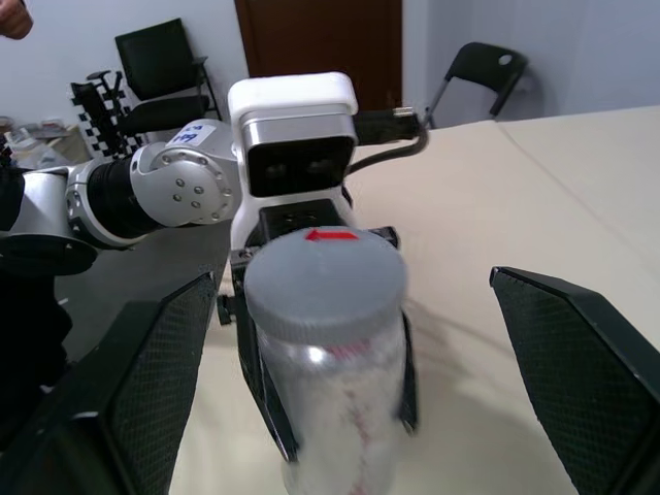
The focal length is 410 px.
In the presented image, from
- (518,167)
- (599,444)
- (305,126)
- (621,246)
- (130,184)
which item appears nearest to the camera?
(599,444)

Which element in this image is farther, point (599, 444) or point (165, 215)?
point (165, 215)

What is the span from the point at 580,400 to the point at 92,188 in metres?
0.292

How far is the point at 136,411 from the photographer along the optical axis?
0.200 ft

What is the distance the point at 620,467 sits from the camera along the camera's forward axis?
60 mm

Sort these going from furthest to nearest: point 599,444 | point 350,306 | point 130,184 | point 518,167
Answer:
point 518,167 → point 130,184 → point 350,306 → point 599,444

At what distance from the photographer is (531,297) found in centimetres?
8.5

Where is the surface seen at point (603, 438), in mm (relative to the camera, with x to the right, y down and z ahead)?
(44, 31, 64)

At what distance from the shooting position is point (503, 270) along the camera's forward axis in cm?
9.7

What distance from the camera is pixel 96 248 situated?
29.9cm

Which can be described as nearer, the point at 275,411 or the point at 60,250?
the point at 275,411

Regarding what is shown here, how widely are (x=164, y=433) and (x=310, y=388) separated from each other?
0.141 ft

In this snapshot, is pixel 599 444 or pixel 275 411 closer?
pixel 599 444

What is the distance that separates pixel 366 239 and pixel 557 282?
55mm

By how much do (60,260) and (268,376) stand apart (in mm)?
243

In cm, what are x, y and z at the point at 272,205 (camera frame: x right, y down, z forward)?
(-2.3, -1.7, 18.3)

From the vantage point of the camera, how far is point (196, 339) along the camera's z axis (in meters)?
0.088

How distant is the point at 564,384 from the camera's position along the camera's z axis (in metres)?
0.074

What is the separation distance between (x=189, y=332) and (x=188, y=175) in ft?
0.603

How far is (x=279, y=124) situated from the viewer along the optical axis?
0.457 ft

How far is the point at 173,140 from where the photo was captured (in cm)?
25.8

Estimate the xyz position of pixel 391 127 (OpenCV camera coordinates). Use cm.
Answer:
(2.8, -4.8, 16.9)
